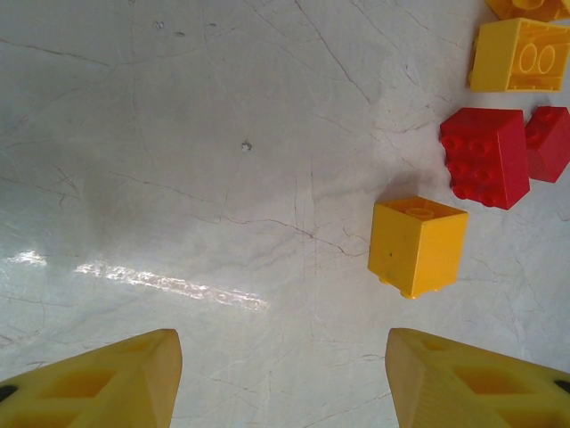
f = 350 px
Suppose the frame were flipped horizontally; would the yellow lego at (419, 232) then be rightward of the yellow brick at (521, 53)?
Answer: yes
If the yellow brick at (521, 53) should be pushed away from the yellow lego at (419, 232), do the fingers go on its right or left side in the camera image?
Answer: left
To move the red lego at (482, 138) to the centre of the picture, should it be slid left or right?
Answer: left
